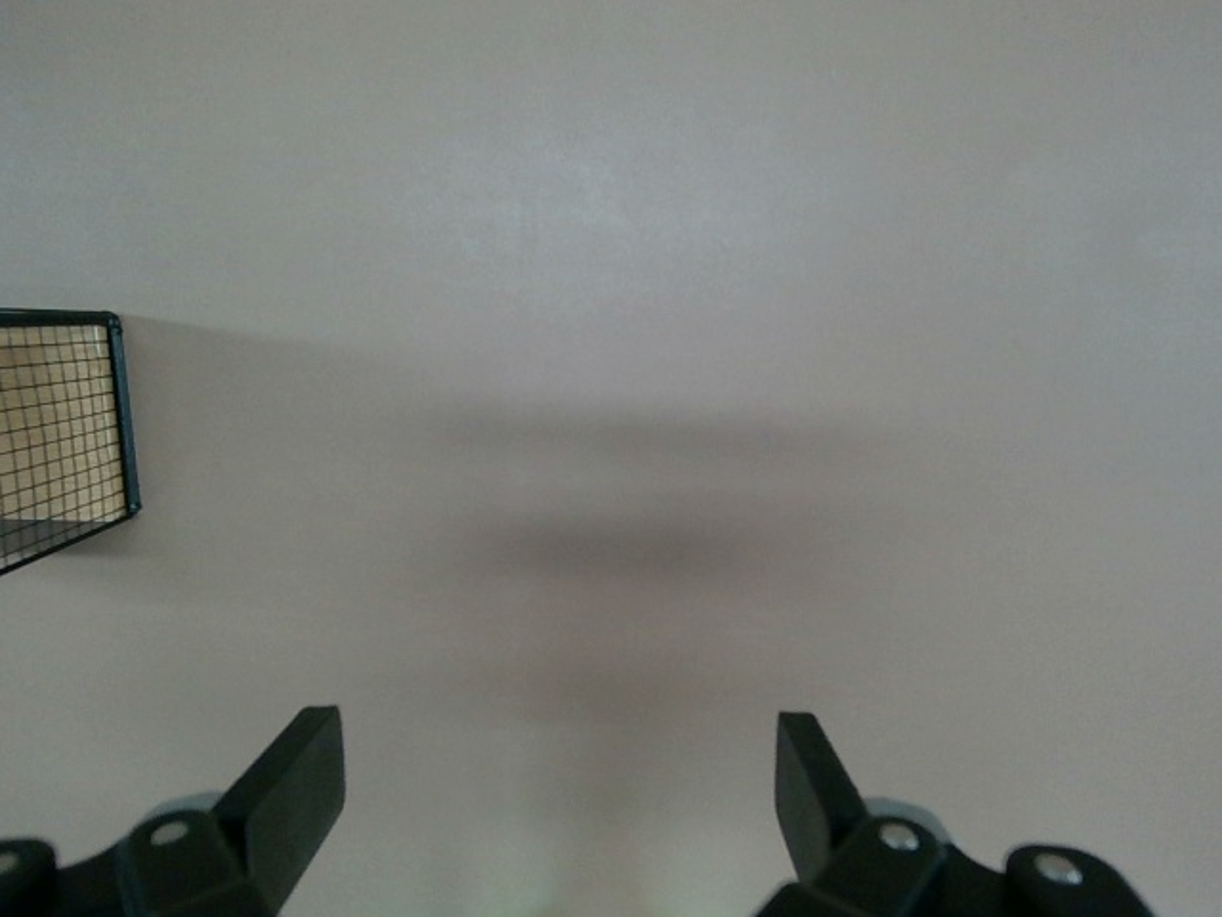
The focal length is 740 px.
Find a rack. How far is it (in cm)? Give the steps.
Pixel: (67, 430)
Edge pixels: (70, 312), (70, 543)
Apparent span = 543 − 312 = 231 px
True span ≈ 16.8 cm
Distance from the camera = focal length × true span ÷ apparent span = 740 × 16.8 ÷ 231 = 53.8 cm
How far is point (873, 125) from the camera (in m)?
0.525
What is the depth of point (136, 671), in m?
0.614
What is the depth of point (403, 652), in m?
0.610
